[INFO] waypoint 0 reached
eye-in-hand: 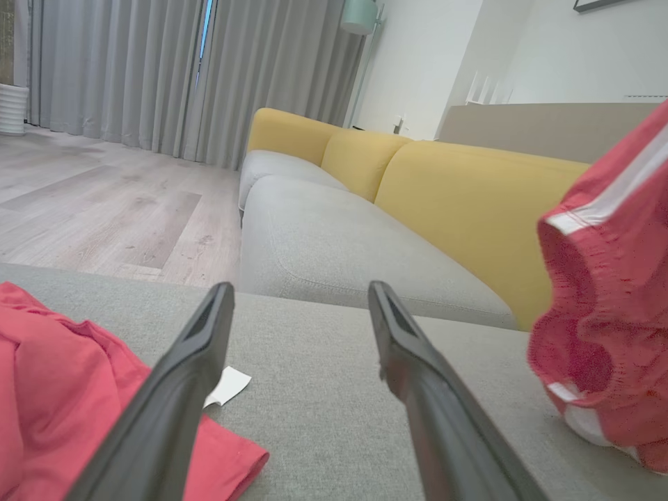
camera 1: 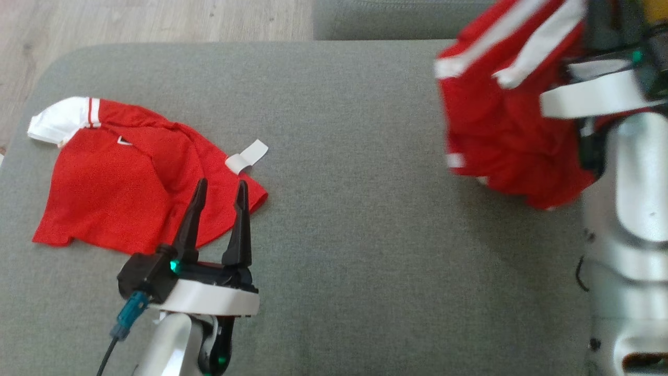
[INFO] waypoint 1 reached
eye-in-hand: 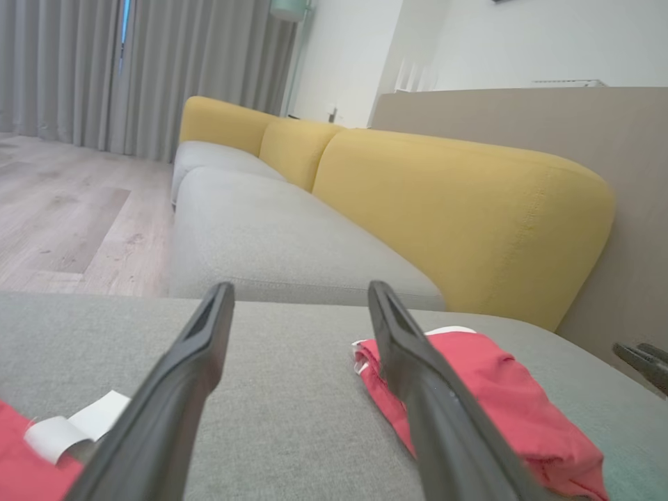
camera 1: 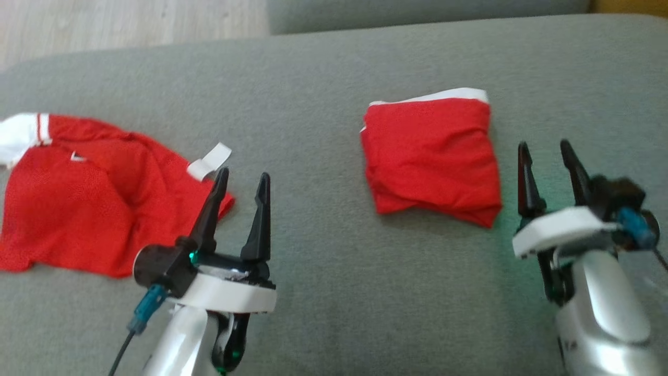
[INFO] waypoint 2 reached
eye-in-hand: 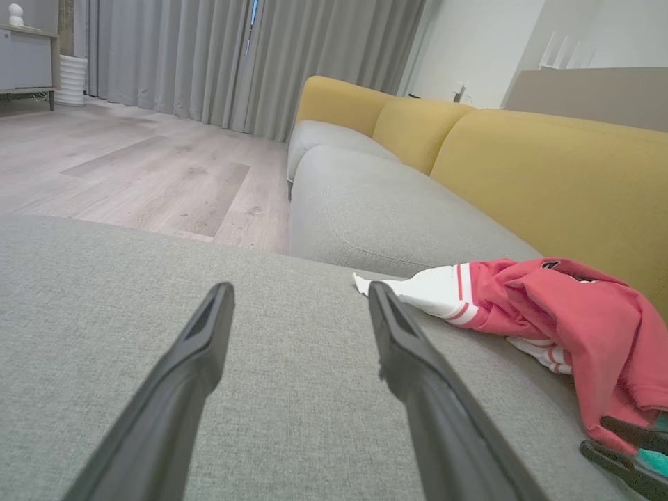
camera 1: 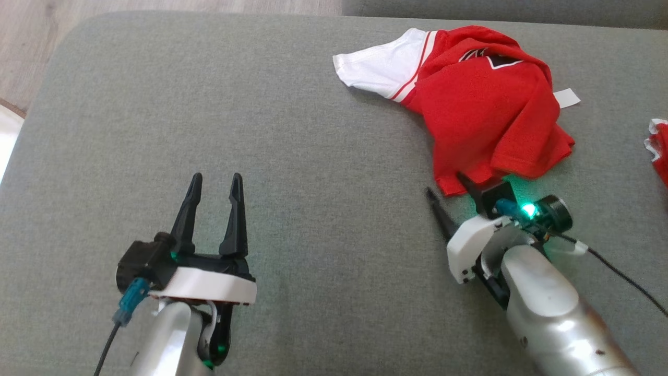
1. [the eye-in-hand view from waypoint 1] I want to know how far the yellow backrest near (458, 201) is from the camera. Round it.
87 cm
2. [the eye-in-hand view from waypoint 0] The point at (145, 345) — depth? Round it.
26 cm
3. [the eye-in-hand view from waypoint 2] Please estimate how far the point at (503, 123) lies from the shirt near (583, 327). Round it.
118 cm
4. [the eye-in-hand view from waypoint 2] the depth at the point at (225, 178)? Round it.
185 cm
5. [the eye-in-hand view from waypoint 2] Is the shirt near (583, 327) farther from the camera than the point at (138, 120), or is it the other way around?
the point at (138, 120)
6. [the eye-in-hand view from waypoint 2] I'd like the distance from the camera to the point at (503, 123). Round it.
126 cm
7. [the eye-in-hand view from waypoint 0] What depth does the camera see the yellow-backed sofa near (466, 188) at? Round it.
111 cm
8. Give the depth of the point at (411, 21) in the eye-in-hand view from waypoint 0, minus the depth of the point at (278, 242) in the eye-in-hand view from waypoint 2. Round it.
118 cm
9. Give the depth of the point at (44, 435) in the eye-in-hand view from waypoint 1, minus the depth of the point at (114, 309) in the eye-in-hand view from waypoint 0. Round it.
-14 cm
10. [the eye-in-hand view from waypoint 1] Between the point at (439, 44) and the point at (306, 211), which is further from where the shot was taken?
the point at (439, 44)
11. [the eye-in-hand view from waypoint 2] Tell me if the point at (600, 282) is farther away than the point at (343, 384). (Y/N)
Y
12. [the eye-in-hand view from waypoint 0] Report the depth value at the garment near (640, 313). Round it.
24 cm
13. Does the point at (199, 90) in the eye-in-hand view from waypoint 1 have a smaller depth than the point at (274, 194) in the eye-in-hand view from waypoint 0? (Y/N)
N
